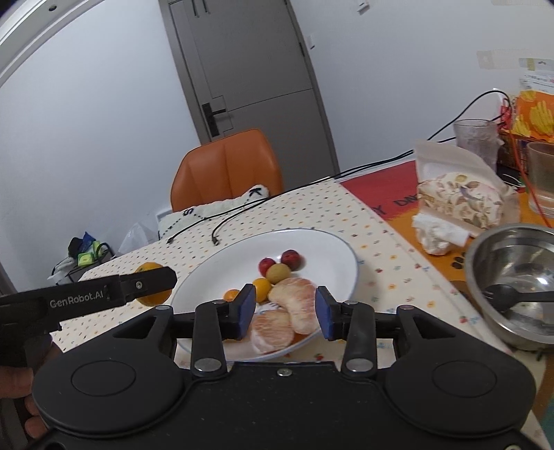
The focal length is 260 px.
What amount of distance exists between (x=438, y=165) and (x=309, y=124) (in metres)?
1.55

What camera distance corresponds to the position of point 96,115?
1340 mm

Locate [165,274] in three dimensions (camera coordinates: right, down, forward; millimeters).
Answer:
(-79, 30, 157)

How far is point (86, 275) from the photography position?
0.53 m

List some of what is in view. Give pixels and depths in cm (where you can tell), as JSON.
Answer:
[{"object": "steel bowl", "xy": [512, 263]}, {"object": "dotted tablecloth", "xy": [381, 249], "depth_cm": 30.2}, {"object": "black spoon", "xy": [509, 297]}, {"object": "yellowish fruit", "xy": [277, 272], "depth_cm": 28.3}]

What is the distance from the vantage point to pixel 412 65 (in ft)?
2.30

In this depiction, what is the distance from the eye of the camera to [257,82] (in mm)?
1522

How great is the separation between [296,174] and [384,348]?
1714mm

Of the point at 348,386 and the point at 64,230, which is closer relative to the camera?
the point at 348,386

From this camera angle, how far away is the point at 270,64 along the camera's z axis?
4.885ft

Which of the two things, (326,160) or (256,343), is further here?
(326,160)

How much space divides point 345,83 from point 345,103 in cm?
13.4

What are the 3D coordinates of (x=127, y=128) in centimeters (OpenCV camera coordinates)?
(-108.3, -68.9, 144.4)

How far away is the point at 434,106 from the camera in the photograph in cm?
69.9

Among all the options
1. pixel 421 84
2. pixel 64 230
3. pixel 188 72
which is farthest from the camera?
pixel 64 230

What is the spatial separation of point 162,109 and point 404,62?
1.47m

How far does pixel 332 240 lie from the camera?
0.955 feet

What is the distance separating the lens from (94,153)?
1.44m
